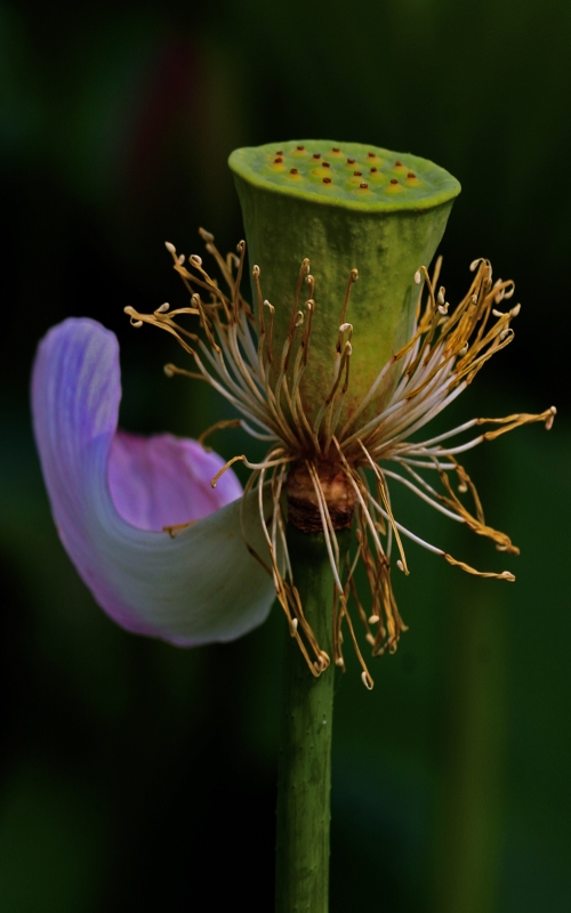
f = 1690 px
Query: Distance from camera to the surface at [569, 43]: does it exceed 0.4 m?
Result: no
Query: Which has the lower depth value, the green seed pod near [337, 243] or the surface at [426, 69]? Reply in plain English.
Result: The nearer to the camera, of the green seed pod near [337, 243] and the surface at [426, 69], is the green seed pod near [337, 243].
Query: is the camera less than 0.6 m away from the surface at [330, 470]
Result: yes
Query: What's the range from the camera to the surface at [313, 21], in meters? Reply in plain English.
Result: From where the picture was taken, the surface at [313, 21] is about 0.313 m away.
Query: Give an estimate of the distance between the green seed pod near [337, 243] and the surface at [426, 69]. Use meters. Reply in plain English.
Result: The distance of the green seed pod near [337, 243] from the surface at [426, 69] is about 0.097 m.
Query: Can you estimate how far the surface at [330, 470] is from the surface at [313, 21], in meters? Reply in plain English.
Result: The real-world distance between the surface at [313, 21] and the surface at [330, 470] is approximately 0.109 m.
